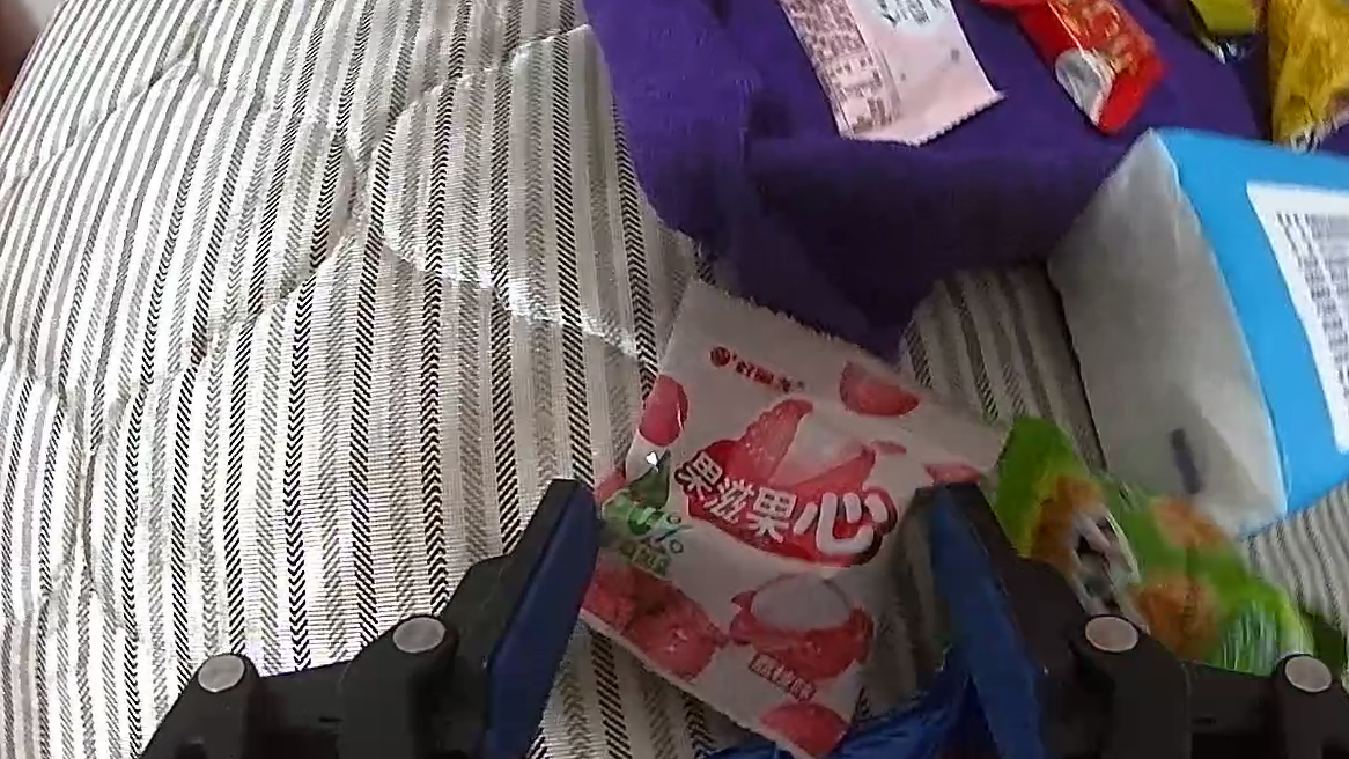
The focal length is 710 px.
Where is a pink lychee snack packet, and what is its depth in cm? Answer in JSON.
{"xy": [779, 452], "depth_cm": 13.3}
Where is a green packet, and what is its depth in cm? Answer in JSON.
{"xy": [1158, 562], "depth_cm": 10.0}
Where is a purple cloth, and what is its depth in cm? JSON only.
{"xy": [831, 228], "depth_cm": 13.3}
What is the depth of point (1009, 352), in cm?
17.1
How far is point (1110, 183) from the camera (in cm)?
15.1
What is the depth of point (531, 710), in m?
0.075
